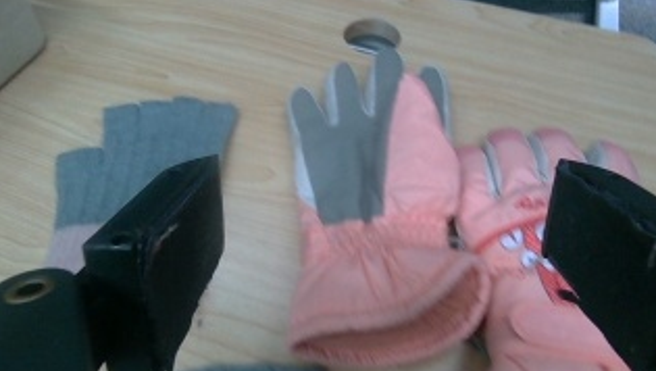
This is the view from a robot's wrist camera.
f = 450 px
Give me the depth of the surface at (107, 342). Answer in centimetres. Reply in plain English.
Estimated at 6.9 centimeters.
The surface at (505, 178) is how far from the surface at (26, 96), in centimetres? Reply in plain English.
Approximately 34.5 centimeters.
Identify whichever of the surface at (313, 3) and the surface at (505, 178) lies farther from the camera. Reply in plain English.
The surface at (313, 3) is further away.
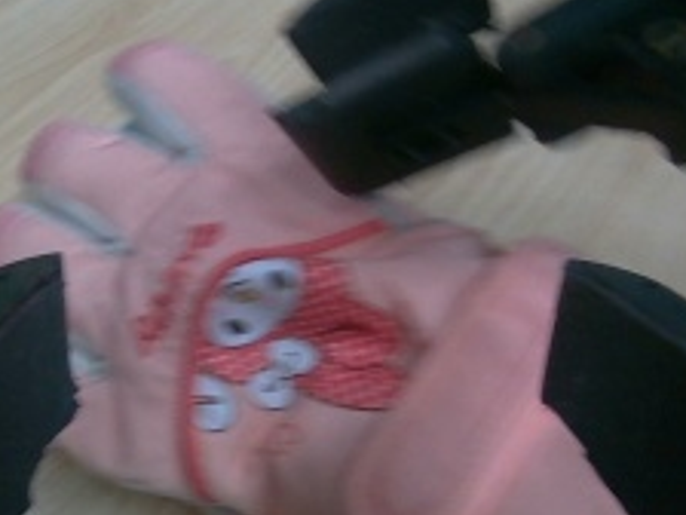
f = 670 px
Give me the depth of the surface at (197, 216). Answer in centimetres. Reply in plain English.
Estimated at 14.9 centimeters.
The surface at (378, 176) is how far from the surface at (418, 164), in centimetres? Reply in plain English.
Approximately 0.8 centimeters.
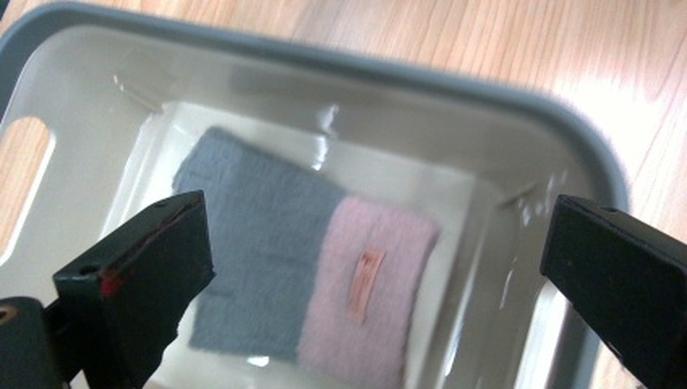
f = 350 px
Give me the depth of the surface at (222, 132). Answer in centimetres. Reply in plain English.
Estimated at 22.3 centimeters.
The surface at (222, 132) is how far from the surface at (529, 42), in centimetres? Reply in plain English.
Approximately 19.2 centimeters.
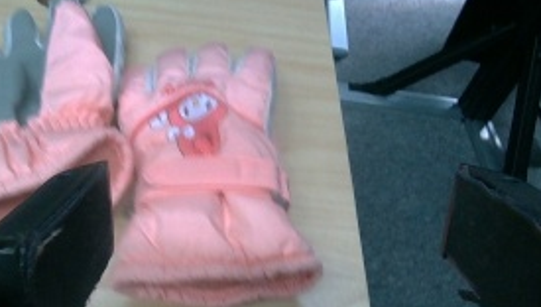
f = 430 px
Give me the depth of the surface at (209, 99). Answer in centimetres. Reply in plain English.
Estimated at 24.4 centimeters.
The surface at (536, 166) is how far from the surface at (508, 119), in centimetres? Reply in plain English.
Approximately 17.3 centimeters.
